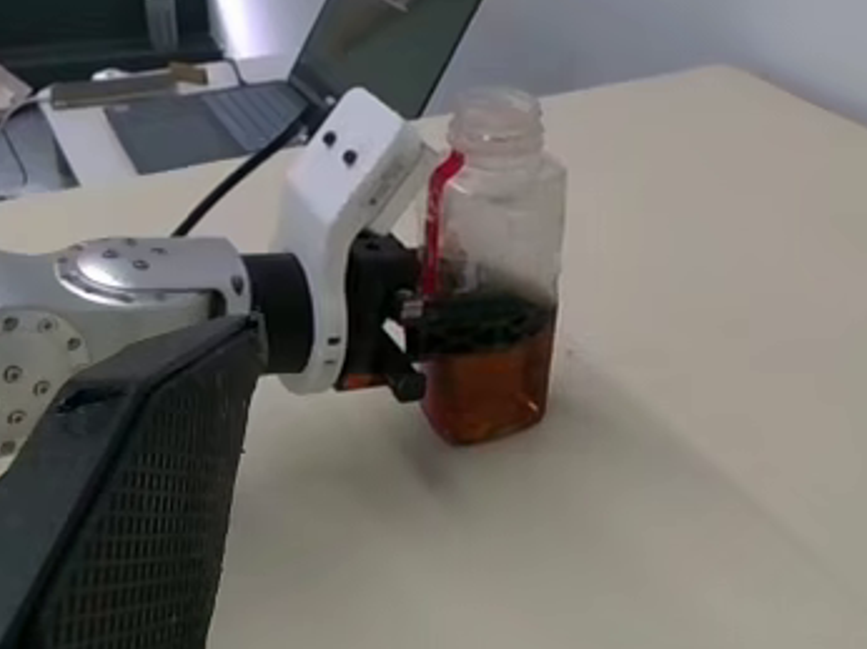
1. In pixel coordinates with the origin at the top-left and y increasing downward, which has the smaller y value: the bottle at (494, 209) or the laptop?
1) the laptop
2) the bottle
1)
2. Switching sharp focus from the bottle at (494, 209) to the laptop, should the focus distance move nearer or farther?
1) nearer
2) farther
2)
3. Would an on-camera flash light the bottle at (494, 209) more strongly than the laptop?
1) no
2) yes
2)
